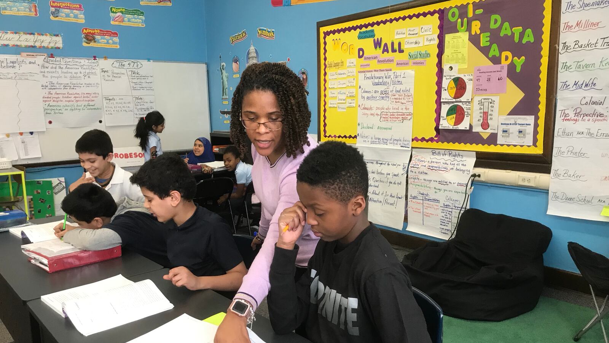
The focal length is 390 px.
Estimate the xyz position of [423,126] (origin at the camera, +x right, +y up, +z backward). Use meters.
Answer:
(1.00, 0.38, -3.25)

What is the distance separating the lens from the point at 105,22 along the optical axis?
5059 mm

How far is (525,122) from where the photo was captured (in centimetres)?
270

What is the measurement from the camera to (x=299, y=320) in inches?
42.9

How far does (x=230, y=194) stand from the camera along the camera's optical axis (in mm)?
3957

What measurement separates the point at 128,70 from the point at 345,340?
526 centimetres

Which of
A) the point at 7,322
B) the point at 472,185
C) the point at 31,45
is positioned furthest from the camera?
the point at 31,45

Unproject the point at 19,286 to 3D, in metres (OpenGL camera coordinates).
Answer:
(-1.03, -0.41, -1.39)

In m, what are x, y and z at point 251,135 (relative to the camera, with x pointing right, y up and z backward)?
(-0.17, 0.12, -1.24)

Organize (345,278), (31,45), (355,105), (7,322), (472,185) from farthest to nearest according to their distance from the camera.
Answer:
(31,45)
(355,105)
(472,185)
(7,322)
(345,278)

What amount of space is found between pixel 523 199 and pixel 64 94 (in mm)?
5101

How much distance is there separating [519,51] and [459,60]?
0.41 meters

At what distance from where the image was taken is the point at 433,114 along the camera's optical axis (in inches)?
125

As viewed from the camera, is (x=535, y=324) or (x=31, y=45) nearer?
(x=535, y=324)

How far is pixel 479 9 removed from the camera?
2.84m

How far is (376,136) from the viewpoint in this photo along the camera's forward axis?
3604mm

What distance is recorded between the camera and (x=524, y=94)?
106 inches

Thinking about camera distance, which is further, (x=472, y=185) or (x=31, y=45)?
(x=31, y=45)

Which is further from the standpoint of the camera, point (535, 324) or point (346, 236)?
point (535, 324)

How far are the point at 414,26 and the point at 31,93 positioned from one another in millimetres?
4354

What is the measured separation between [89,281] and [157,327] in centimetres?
51

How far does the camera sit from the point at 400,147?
3422 mm

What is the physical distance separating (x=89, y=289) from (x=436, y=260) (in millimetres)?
2253
